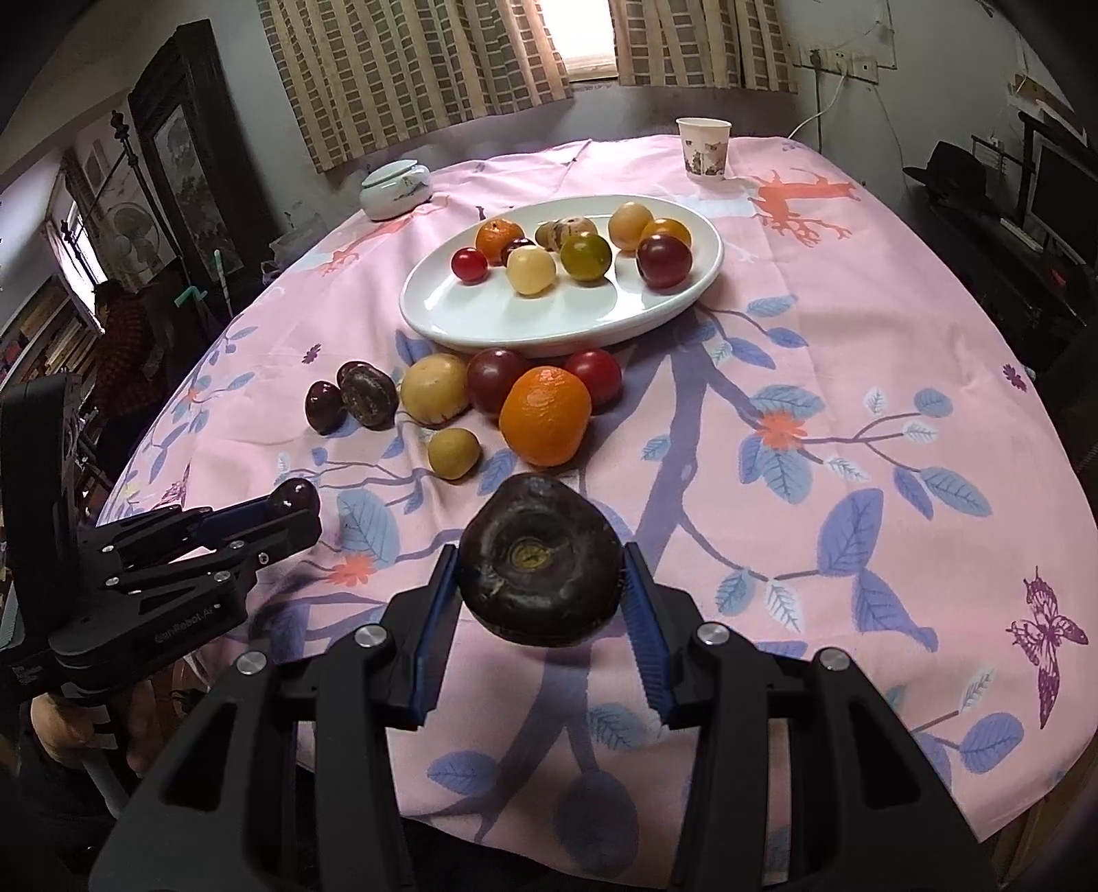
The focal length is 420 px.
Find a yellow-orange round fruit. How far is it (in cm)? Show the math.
Location: (547, 407)
Endpoints: (504, 401), (585, 431)
Apparent size = √((585 - 504)² + (431 - 401)²) = 86 px
True size ≈ 4.0 cm
Distance from the camera = focal length × true size / apparent size = 420 × 4.0 / 86 = 19.5 cm
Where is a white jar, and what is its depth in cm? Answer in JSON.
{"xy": [398, 187], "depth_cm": 58.4}
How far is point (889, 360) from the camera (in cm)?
19.2
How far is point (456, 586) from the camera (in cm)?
10.7
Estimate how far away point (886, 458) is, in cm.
15.7
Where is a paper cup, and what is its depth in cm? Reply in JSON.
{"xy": [703, 137], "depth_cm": 38.6}
